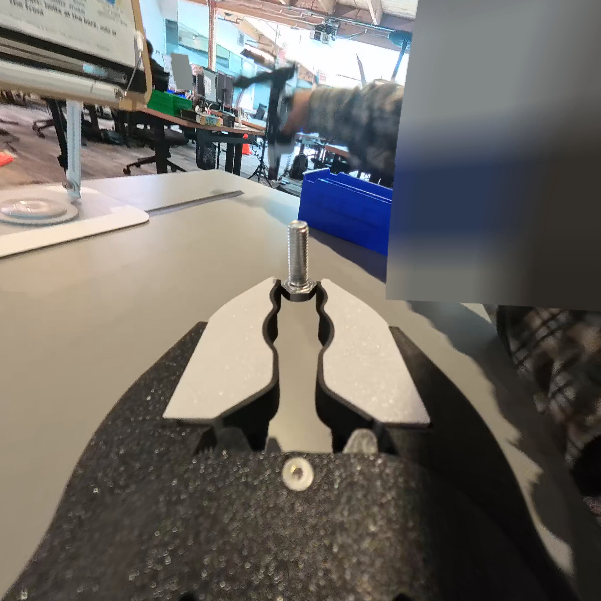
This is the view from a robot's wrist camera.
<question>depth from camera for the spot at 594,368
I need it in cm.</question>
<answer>22.1 cm</answer>
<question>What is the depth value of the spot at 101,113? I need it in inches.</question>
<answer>158.2 in</answer>
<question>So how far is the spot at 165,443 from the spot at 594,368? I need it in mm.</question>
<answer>333 mm</answer>
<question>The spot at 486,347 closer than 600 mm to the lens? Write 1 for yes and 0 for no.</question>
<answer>1</answer>
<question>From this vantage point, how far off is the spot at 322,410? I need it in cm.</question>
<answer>7.5 cm</answer>
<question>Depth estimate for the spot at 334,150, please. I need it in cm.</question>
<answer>162.1 cm</answer>
